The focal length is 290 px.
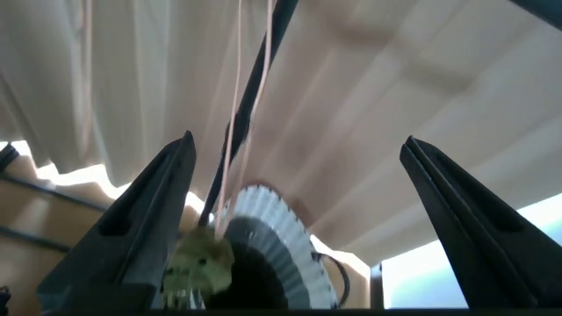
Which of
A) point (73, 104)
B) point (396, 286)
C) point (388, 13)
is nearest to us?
point (388, 13)

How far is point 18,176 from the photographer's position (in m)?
0.942

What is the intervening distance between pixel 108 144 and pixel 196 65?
0.486 m

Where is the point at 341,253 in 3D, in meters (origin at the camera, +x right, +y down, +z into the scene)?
(0.272, 0.421, 1.260)

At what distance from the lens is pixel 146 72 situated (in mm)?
644

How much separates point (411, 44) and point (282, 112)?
1.048 feet

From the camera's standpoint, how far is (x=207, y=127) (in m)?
0.796

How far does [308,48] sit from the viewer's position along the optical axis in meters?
0.562

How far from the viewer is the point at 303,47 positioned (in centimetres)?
56.1

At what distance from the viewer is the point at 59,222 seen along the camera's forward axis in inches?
36.44

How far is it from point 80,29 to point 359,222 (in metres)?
0.991

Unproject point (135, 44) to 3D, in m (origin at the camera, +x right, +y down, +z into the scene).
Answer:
(-0.290, -0.229, 0.576)

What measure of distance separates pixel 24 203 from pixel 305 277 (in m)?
0.924

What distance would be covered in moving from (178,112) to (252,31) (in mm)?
328

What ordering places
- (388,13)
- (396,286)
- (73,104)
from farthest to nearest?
1. (396,286)
2. (73,104)
3. (388,13)

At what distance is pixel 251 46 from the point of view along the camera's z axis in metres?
0.568

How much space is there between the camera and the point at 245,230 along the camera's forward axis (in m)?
0.928

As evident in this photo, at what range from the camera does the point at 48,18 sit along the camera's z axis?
1.814 feet

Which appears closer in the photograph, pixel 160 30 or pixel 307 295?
pixel 160 30

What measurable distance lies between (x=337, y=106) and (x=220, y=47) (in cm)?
30.0

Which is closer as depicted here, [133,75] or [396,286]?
[133,75]

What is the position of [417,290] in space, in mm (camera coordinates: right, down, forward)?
(493, 474, 1016)

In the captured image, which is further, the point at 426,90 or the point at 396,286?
the point at 396,286
